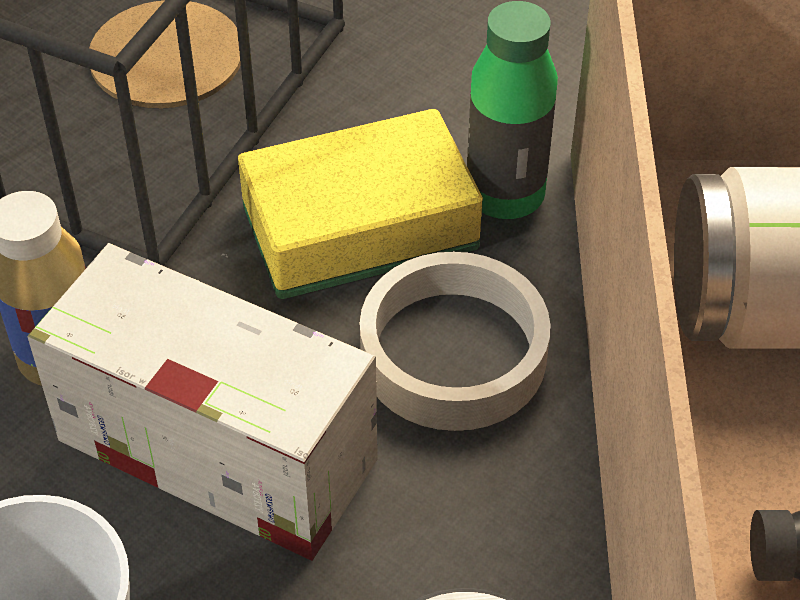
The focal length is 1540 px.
1. distance from camera to the box near (x=209, y=398)?
638 millimeters.
2. What's farther from the viewpoint: the sponge near (x=359, y=202) or the spot at (x=16, y=21)?
The spot at (x=16, y=21).
3. I'm checking: the jar near (x=740, y=257) further than 900 millimeters from the camera? Yes or no?
No.
4. Distance, the jar near (x=740, y=257) to the spot at (x=16, y=21)?
462 millimeters.
5. what is distance of the spot at (x=538, y=137) to the camera
771 millimeters.
6. 400 millimeters — is the spot at (x=189, y=243) closer than that to the camera? Yes or no?
No.
